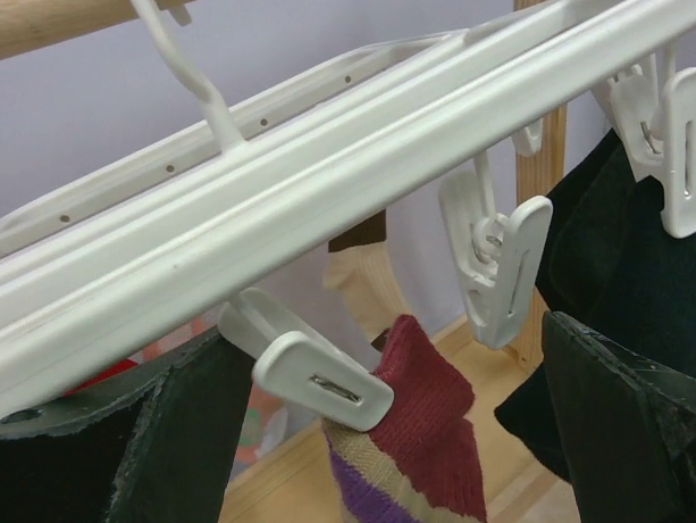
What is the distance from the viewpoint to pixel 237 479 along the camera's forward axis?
23.85 inches

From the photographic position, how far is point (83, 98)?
443mm

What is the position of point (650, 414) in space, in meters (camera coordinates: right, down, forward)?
(0.052, 0.027, 0.080)

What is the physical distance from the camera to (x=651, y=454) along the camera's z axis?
3.12 inches

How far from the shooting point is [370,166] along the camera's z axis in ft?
0.35

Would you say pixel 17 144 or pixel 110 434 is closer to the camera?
pixel 110 434

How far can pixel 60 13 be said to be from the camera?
20.0 centimetres

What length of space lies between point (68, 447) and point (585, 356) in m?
0.10

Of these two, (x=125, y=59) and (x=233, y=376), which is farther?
(x=125, y=59)

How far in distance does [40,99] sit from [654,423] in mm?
492

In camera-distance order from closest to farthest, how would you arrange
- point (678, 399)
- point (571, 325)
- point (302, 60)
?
1. point (678, 399)
2. point (571, 325)
3. point (302, 60)

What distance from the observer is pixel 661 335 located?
19.6 centimetres

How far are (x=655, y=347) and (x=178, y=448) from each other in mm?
190

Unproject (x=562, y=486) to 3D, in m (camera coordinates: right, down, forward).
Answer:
(0.245, 0.256, 0.534)

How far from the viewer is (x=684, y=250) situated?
190mm

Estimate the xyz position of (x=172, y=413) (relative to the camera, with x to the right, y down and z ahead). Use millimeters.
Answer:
(-33, 29, 96)

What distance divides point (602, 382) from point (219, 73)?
46.4cm

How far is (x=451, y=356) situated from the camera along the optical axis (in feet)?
2.33

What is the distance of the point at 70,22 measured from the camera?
7.99 inches

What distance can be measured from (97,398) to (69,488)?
0.068ft

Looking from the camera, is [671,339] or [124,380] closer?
[124,380]

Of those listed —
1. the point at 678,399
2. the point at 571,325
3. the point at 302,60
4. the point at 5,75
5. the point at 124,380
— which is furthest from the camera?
the point at 302,60

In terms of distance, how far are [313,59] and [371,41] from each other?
0.234 ft
